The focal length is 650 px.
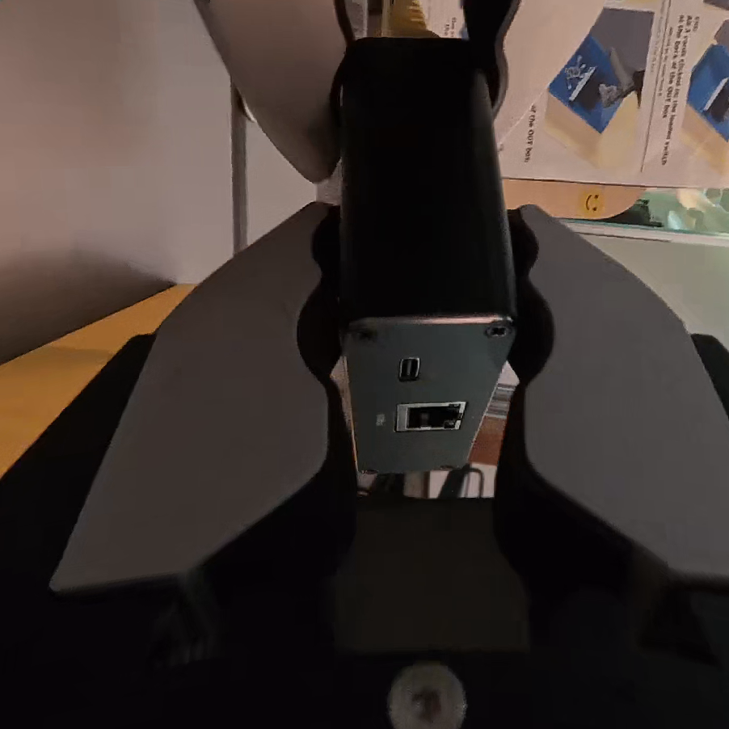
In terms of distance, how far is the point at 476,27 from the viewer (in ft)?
0.39

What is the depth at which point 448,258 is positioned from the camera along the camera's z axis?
0.10 m

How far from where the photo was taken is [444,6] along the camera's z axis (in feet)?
1.46

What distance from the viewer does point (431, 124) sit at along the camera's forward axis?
0.11 m

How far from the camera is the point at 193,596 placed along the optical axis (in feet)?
0.23

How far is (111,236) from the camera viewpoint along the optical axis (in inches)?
16.43

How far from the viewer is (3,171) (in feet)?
1.09

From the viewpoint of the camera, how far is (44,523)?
76 millimetres
